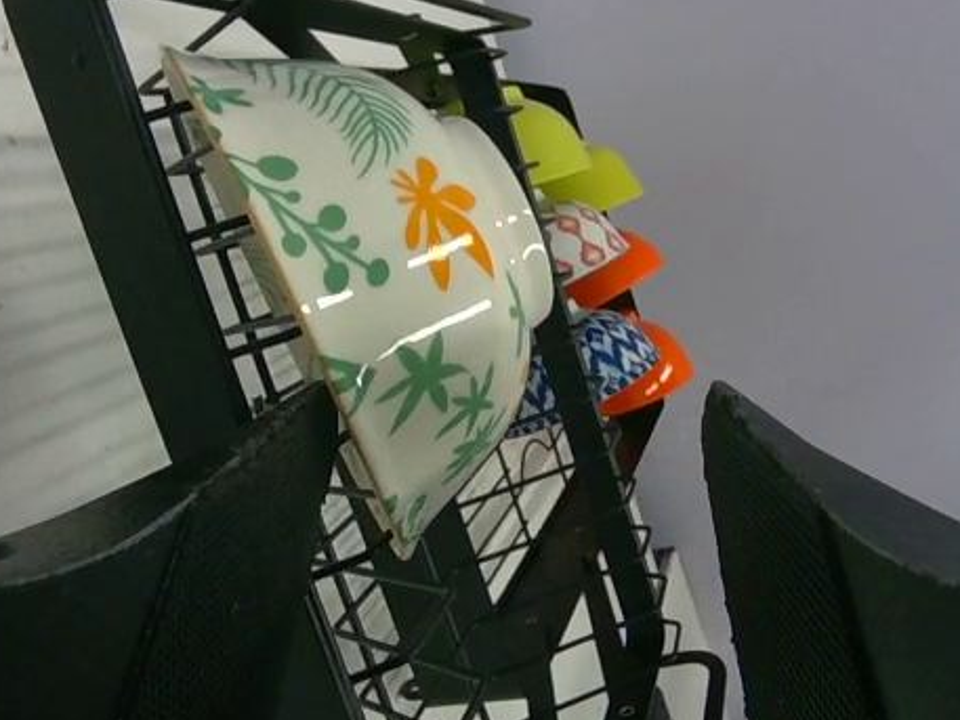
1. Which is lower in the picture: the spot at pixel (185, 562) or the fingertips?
the spot at pixel (185, 562)
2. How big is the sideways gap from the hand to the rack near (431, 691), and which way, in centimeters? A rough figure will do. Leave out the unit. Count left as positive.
4
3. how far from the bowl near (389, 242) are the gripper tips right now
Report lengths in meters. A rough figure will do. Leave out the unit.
0.04
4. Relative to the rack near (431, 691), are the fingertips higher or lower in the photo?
higher
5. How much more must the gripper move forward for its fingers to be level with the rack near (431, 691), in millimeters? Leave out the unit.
28
